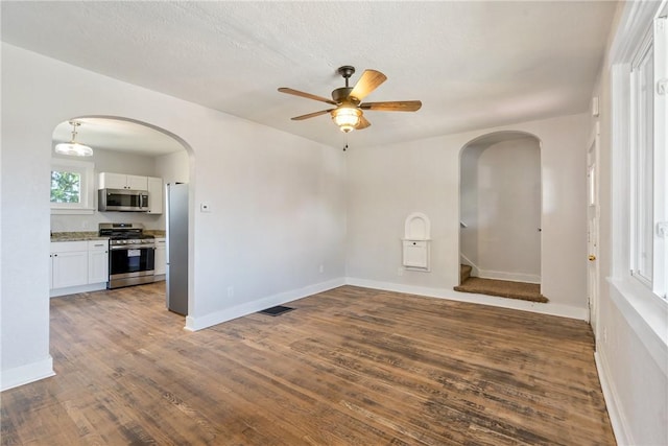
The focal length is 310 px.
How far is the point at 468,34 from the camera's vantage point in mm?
2209

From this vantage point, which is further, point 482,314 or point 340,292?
point 340,292

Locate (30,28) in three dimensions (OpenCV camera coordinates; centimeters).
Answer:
(-212, -136, 216)

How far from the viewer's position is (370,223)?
229 inches

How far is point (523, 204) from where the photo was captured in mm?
5480

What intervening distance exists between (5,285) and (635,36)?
14.3 feet

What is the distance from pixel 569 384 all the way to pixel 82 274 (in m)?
6.73

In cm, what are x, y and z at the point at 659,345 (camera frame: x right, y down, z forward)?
(113, 42, 108)

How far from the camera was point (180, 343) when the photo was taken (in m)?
3.21

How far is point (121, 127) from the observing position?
4.70 metres

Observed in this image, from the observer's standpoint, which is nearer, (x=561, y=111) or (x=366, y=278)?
(x=561, y=111)

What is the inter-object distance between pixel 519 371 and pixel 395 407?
48.7 inches

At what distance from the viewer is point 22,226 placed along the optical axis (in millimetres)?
2406

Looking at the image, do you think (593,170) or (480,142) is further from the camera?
(480,142)

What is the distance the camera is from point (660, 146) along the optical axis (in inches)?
54.5

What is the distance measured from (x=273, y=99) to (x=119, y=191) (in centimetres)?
443

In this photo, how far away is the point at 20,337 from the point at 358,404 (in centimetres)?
265

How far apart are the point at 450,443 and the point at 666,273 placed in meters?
1.35

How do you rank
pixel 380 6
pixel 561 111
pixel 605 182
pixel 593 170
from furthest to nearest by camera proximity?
pixel 561 111 > pixel 593 170 > pixel 605 182 > pixel 380 6

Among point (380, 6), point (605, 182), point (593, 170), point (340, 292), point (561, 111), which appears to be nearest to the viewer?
point (380, 6)

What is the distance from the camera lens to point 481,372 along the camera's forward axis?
2.56 meters

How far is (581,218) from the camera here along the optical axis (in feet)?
13.0

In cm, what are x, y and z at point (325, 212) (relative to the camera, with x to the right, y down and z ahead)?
(-16, -19, 560)
